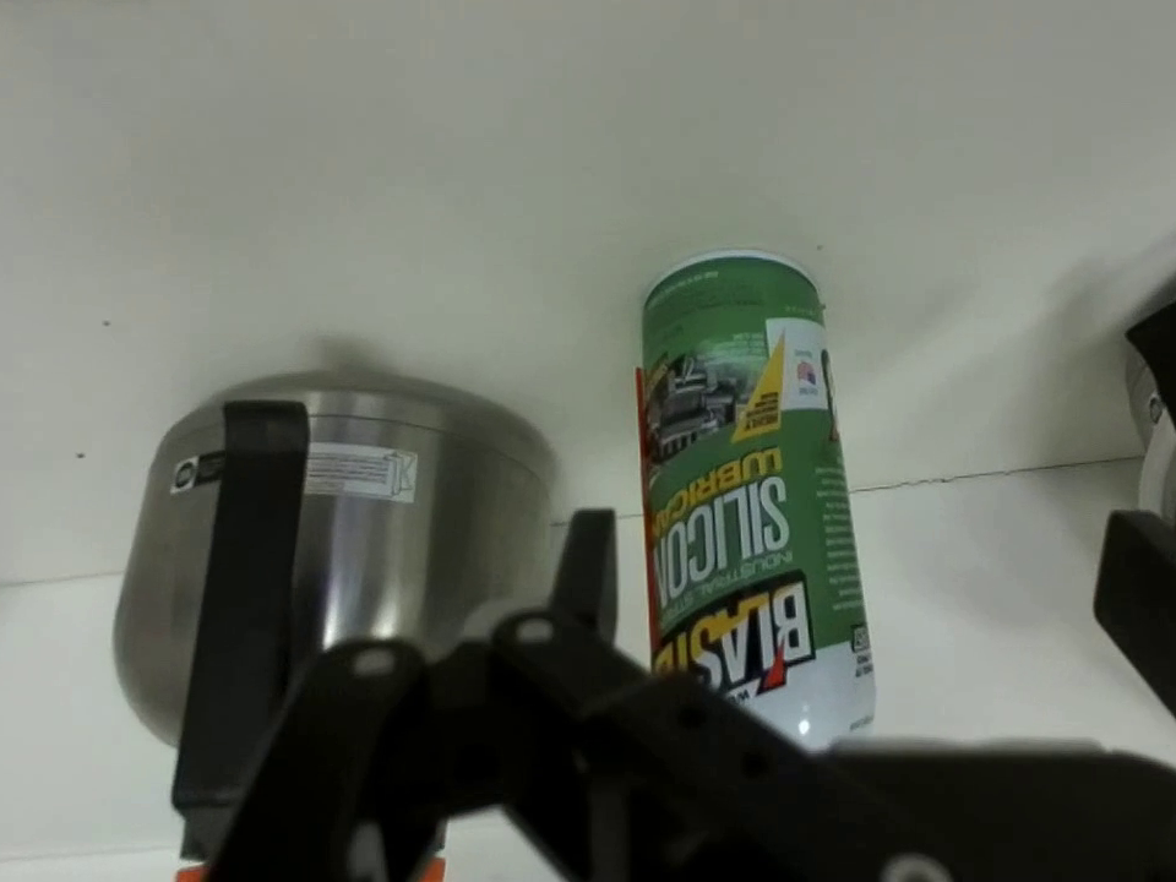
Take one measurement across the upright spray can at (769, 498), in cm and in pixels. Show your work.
True span ~ 6.2 cm
Edges: (644, 516), (847, 488)
Span in pixels = sqrt((847 - 644)**2 + (516 - 488)**2) = 205 px
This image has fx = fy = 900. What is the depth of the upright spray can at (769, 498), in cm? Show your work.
Distance from the camera = focal length * true span / span in pixels = 900 * 6.2 / 205 = 27.2 cm
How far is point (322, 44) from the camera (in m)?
0.22
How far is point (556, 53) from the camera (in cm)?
22.5
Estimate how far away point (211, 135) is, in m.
0.24
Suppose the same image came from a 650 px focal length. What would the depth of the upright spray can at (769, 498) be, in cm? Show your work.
Distance from the camera = focal length * true span / span in pixels = 650 * 6.2 / 205 = 19.7 cm
